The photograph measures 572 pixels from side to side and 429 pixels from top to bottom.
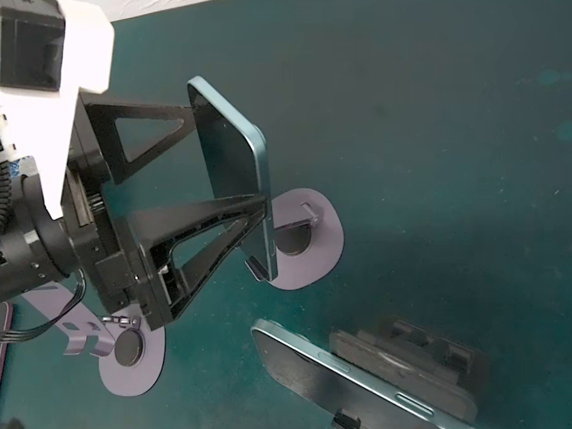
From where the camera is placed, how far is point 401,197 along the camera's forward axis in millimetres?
364

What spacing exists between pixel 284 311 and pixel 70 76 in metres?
0.257

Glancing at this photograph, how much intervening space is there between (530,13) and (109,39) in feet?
1.136

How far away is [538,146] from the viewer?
342 mm

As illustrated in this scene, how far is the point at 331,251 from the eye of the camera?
0.368m

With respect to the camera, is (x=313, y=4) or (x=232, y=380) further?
(x=313, y=4)

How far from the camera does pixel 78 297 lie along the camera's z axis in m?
0.295

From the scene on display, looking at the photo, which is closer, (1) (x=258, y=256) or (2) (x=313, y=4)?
(1) (x=258, y=256)

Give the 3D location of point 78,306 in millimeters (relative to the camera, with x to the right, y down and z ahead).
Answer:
(-169, 71, 324)

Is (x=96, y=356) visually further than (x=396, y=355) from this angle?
Yes

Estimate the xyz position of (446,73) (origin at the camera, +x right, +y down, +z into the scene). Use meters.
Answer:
(0.131, -0.111, 0.384)

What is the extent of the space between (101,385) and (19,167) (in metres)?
0.282

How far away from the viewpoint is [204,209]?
20.8cm

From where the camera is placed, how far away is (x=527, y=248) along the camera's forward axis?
32.4 cm

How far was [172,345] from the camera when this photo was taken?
39.6cm

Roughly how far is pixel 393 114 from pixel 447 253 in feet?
0.399

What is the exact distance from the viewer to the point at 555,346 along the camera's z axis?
30.2 centimetres

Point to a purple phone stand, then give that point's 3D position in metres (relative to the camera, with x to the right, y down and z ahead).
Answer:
[304,239], at (0.014, 0.020, 0.378)
